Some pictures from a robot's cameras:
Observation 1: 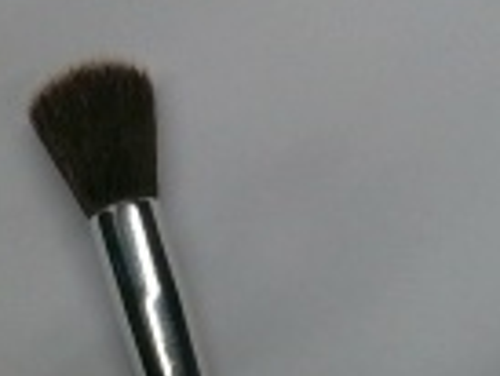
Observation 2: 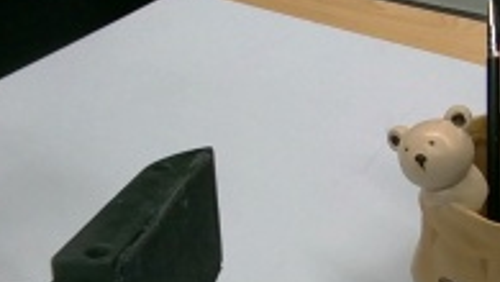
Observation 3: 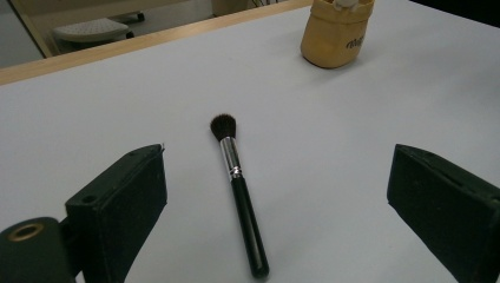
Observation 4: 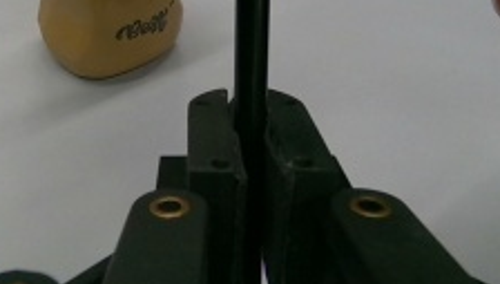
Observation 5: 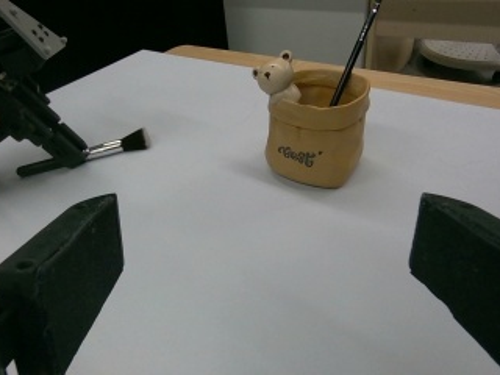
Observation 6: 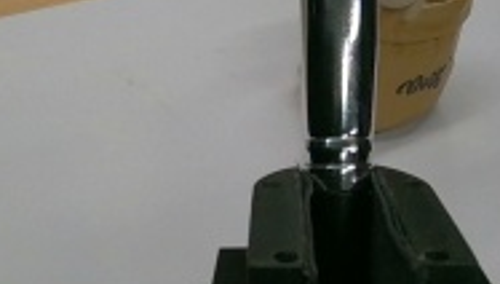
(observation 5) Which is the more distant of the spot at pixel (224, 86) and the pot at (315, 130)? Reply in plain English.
The spot at pixel (224, 86) is the farther one.
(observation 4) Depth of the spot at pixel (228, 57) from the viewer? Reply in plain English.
Close to 30.3 cm.
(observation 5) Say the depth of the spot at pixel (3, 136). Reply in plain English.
Close to 31.0 cm.
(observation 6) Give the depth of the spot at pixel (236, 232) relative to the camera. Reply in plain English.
The depth is 26.9 cm.
